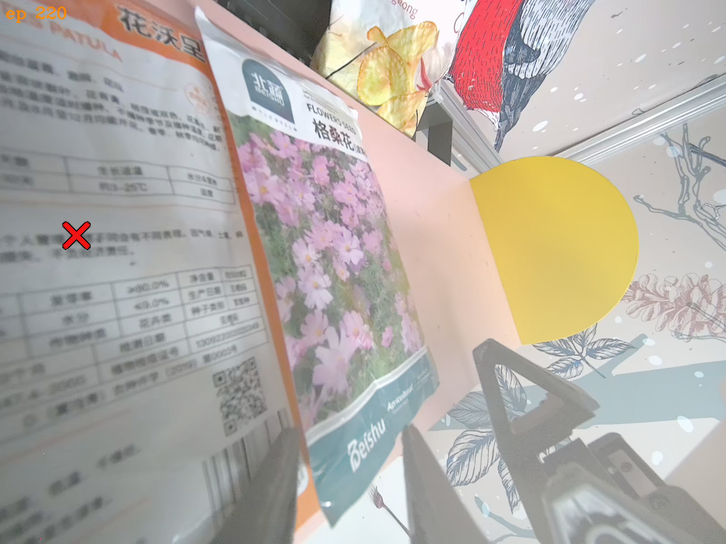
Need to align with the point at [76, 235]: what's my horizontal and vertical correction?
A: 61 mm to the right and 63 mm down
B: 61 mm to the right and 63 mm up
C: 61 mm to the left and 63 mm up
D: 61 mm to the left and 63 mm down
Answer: C: 61 mm to the left and 63 mm up
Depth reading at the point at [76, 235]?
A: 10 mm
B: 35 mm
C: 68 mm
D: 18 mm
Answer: C: 68 mm
